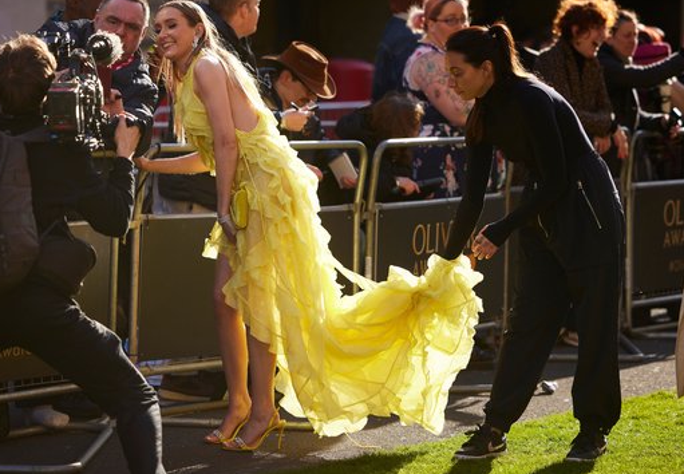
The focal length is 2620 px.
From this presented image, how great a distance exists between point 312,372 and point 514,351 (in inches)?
39.1

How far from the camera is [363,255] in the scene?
14569 millimetres

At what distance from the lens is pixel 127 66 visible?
511 inches

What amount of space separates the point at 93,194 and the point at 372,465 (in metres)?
2.75

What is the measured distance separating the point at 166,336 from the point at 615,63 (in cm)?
502

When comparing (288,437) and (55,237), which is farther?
(288,437)

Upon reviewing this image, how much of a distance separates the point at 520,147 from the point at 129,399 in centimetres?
270

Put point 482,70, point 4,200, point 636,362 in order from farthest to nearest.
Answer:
point 636,362, point 482,70, point 4,200

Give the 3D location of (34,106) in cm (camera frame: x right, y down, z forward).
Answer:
(-113, -48, 961)

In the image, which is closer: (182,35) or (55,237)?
(55,237)

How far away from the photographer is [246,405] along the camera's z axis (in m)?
12.5

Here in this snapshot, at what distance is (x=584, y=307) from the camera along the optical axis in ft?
38.5

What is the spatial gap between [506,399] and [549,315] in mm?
429

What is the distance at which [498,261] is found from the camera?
1579cm

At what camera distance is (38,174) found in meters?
9.50

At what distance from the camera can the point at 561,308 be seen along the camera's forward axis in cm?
1194

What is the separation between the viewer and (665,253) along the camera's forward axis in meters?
18.1

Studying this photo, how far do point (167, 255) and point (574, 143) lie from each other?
96.0 inches

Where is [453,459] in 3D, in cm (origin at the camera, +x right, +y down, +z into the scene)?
(50, 101, 1185)

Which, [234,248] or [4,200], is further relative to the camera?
[234,248]

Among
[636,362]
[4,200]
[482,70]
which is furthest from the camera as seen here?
[636,362]

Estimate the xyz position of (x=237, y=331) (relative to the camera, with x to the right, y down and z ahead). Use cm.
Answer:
(-49, 44, 1234)

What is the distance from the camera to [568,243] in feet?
38.0
